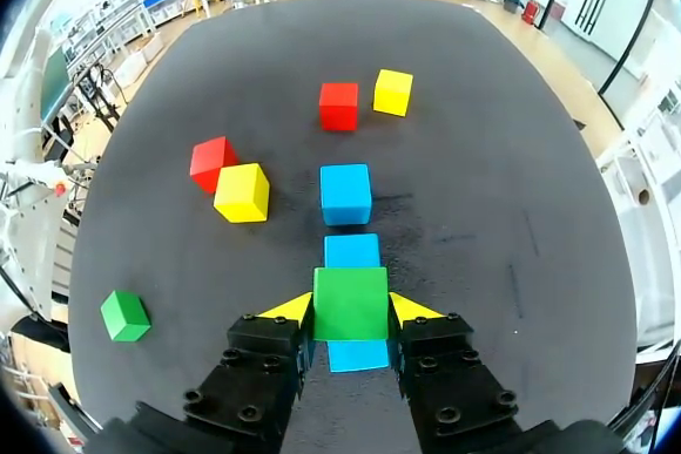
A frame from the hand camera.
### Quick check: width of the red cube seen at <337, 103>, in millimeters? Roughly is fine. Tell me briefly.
About 29 mm.

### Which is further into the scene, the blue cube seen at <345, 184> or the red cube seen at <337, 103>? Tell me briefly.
the red cube

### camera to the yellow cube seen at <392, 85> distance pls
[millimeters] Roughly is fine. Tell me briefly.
Close to 197 mm.

